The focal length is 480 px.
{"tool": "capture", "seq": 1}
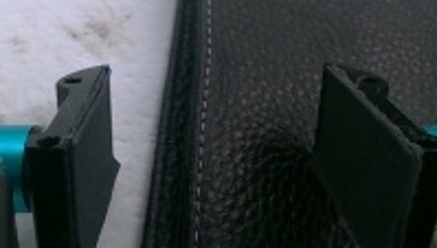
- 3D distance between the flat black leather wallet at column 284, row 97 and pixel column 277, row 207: 2.4 centimeters
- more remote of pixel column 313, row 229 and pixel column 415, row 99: pixel column 415, row 99
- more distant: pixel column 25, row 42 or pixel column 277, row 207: pixel column 25, row 42
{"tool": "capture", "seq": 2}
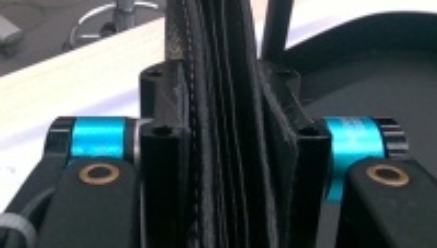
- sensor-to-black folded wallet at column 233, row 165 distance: 8.8 centimeters
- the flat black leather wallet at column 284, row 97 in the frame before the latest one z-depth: 10.5 centimeters
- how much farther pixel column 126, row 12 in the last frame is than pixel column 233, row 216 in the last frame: 115.0 centimeters
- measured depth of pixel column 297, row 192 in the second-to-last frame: 9.6 centimeters
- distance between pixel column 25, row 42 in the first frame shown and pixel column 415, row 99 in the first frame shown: 9.9 centimeters
